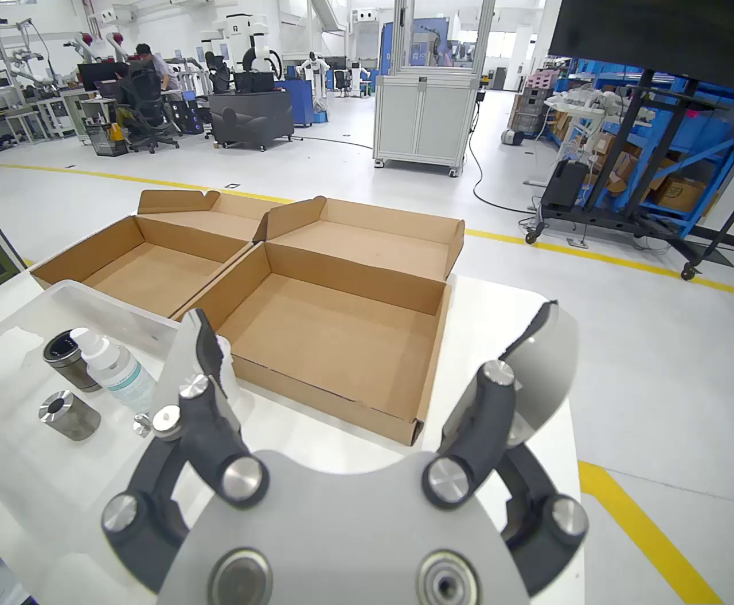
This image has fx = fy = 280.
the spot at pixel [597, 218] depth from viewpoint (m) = 1.67
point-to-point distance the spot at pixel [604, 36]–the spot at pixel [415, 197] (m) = 1.42
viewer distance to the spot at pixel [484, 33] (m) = 1.66
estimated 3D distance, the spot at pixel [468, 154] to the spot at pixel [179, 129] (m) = 4.26
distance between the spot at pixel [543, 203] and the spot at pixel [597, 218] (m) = 0.36
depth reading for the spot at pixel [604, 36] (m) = 1.21
